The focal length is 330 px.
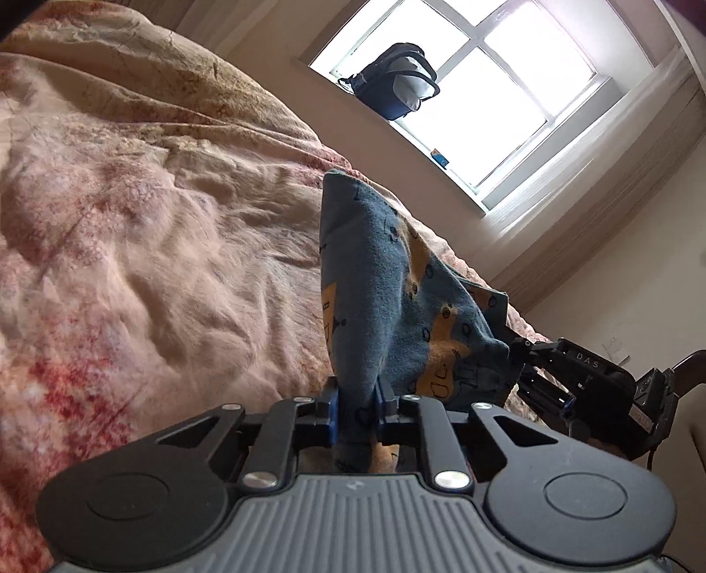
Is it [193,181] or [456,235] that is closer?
[193,181]

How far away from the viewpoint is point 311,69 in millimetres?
1268

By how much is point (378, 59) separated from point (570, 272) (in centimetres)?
159.6

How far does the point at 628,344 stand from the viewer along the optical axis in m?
1.127

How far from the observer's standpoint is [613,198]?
1.334 meters

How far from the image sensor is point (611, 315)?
4.190 feet

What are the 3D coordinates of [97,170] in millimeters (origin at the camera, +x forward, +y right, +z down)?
(180, -202, -106)

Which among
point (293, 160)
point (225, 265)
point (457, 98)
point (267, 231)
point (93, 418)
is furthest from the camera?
point (457, 98)

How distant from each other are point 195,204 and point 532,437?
27.7 centimetres

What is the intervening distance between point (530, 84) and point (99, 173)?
2.651 metres

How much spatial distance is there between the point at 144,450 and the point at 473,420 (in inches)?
3.46

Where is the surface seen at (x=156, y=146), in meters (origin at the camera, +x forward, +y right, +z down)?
(0.243, -0.190, -0.153)

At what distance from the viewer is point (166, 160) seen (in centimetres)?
24.2

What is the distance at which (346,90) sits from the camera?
1.381m

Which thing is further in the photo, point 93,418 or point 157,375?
point 157,375

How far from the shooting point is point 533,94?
5.941 ft

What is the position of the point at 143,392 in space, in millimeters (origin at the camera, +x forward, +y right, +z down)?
(136, -107, 43)

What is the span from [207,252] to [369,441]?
0.596 feet

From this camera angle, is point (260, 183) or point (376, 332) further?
point (260, 183)

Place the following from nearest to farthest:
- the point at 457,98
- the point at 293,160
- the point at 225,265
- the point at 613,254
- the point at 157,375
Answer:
the point at 157,375 → the point at 225,265 → the point at 293,160 → the point at 613,254 → the point at 457,98

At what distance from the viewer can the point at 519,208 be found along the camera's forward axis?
156.6 cm

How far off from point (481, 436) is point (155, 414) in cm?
14.5

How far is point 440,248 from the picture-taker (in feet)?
1.708
